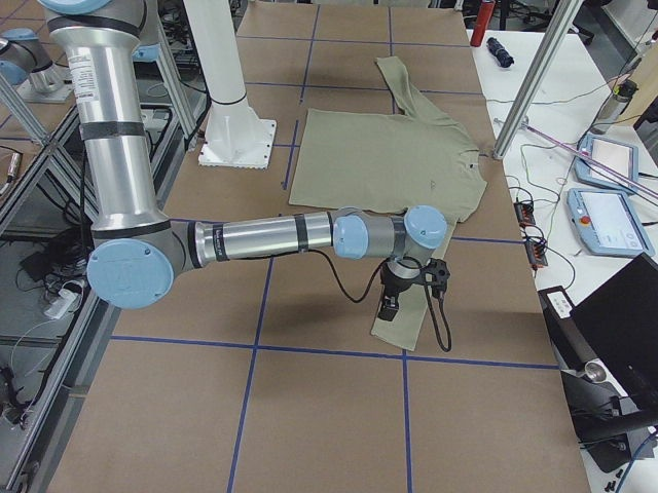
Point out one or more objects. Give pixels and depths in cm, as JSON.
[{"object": "folded dark blue umbrella", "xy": [504, 58], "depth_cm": 197.0}, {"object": "aluminium frame post", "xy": [499, 146], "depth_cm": 138.1}, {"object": "red cylinder bottle", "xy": [483, 16], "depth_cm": 197.9}, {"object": "white power strip", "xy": [57, 309], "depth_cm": 184.1}, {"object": "black monitor with stand", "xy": [606, 348], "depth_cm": 92.6}, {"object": "clear water bottle", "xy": [620, 97], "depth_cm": 155.1}]
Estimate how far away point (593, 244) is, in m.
1.30
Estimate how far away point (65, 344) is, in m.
1.75
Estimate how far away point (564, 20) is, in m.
1.02
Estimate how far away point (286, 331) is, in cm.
104.9
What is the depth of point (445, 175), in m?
1.39
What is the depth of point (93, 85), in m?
0.54
